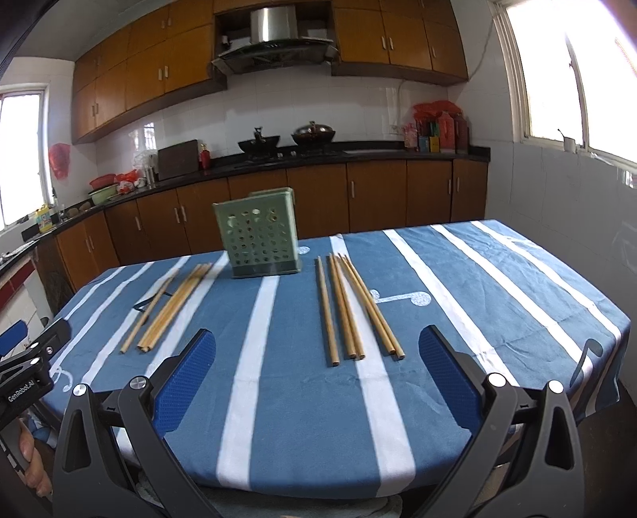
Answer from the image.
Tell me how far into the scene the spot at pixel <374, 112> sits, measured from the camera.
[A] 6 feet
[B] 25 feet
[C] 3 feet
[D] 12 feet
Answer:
A
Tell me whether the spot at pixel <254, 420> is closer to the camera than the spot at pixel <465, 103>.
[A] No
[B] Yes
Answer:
B
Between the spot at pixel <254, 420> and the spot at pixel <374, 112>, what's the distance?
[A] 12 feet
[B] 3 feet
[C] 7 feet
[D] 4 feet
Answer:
C
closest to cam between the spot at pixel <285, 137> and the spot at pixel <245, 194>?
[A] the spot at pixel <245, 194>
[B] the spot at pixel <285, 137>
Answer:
A
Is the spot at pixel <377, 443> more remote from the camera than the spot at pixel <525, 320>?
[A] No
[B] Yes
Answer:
A
